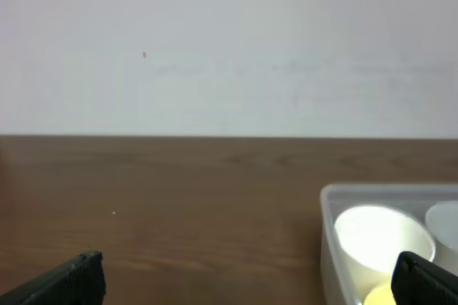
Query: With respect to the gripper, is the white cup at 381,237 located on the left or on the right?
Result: Right.
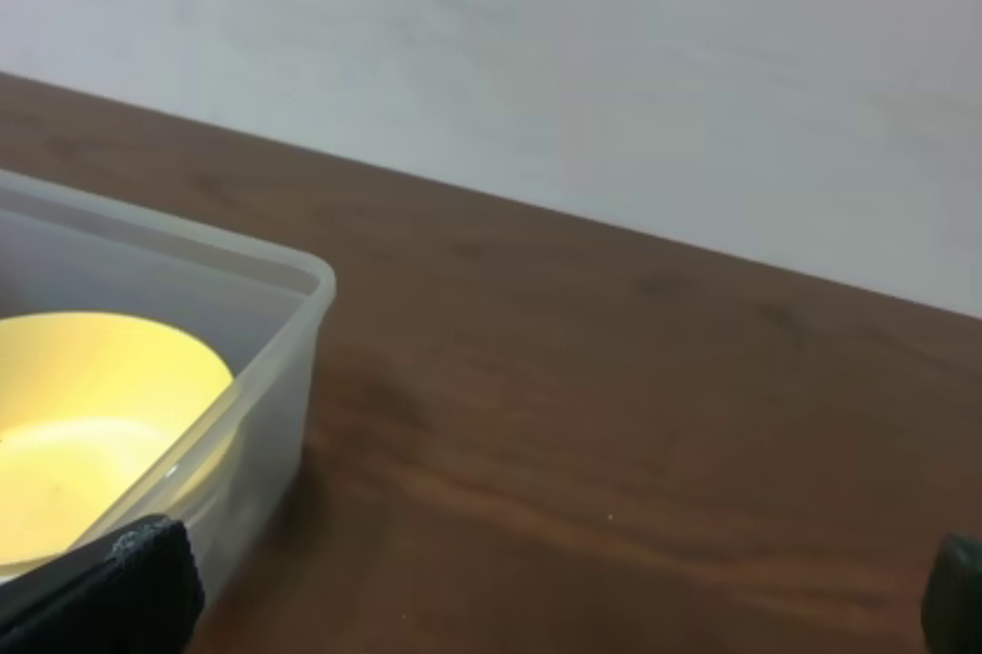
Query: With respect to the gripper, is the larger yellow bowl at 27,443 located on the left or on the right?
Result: Left.
